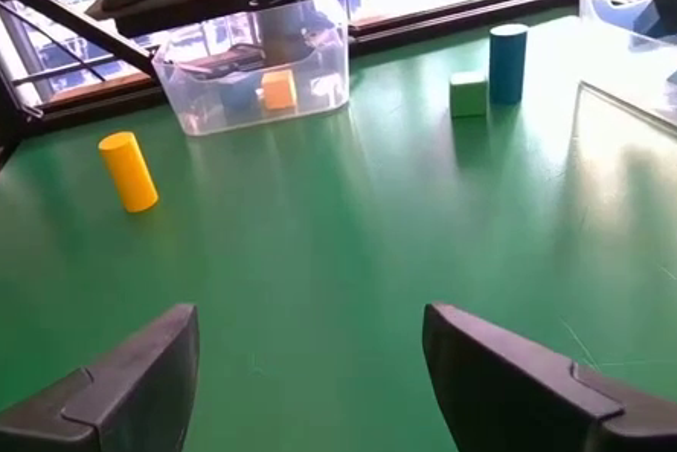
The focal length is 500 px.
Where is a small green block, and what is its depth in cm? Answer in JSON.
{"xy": [468, 83], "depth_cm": 43.8}
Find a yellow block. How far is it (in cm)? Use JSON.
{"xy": [119, 151], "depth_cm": 39.6}
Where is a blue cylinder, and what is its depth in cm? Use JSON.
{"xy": [510, 35], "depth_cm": 43.2}
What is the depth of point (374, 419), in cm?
23.0
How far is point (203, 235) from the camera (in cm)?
38.2
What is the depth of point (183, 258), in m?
0.364
